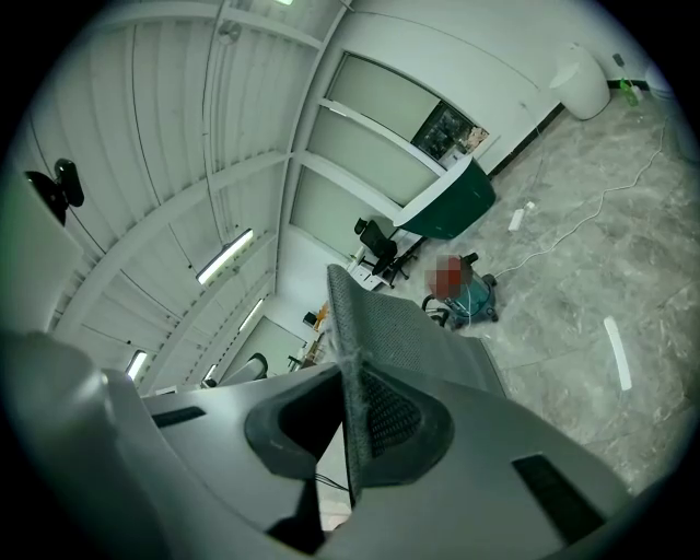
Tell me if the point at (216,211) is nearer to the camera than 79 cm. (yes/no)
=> no
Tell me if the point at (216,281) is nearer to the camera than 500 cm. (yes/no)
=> yes
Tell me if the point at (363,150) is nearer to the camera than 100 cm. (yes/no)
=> no
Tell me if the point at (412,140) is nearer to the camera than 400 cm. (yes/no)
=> yes
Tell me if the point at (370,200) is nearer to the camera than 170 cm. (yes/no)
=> no
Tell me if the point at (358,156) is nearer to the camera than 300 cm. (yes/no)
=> yes
